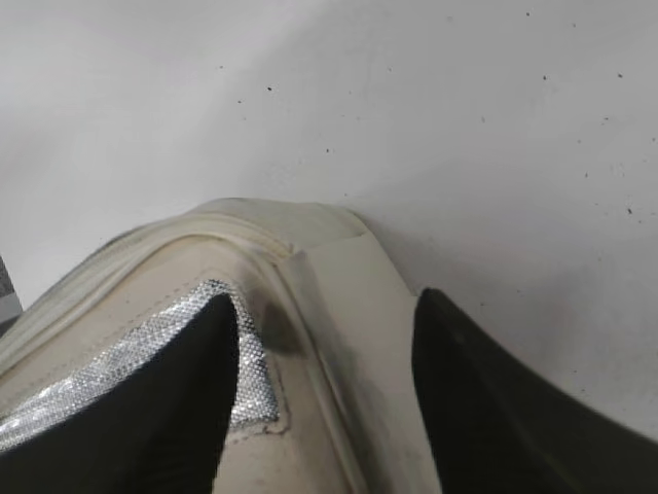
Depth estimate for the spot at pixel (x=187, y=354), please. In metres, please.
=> Approx. 0.090 metres
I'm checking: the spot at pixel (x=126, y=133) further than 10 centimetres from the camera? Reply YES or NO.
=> YES
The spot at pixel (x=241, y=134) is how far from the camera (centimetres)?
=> Approx. 24.4 centimetres
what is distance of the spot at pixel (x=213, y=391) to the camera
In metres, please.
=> Approx. 0.099 metres
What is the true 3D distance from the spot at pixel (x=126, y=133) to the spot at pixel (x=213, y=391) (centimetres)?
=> Approx. 21.6 centimetres
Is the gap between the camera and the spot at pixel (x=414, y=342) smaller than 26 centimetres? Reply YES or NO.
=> YES
